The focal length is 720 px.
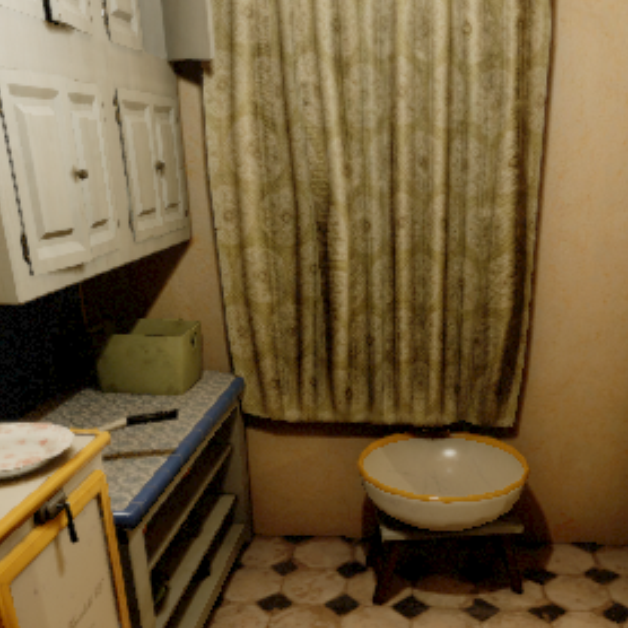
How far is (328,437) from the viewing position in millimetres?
3264

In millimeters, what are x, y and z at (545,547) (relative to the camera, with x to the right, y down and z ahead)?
(1088, 1094, 3152)

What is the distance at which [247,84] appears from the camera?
2907mm

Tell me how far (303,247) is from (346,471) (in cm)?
101

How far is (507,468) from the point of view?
2.91 m

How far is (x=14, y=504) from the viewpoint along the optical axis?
1.52 meters

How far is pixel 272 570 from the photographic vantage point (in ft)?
10.2

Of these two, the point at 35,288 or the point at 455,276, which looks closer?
the point at 35,288

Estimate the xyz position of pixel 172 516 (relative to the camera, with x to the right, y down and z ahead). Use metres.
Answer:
(-0.48, 0.71, 2.56)

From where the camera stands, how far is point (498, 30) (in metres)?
2.71

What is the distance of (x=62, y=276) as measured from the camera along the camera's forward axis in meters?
2.08

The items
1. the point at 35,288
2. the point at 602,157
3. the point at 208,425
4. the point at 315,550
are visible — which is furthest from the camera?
the point at 315,550

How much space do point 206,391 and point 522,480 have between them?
128 cm

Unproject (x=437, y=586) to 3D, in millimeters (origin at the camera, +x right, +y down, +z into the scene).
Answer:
(518, 1156, 2894)

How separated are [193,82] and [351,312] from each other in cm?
101

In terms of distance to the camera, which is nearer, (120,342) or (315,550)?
(120,342)

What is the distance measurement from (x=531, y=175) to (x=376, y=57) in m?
0.70

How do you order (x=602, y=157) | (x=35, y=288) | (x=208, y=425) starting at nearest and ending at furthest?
(x=35, y=288), (x=208, y=425), (x=602, y=157)

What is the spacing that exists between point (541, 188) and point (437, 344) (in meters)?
0.74

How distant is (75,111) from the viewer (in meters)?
2.20

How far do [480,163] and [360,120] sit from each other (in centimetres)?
47

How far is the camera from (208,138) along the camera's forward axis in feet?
9.75

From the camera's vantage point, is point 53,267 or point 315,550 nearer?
point 53,267
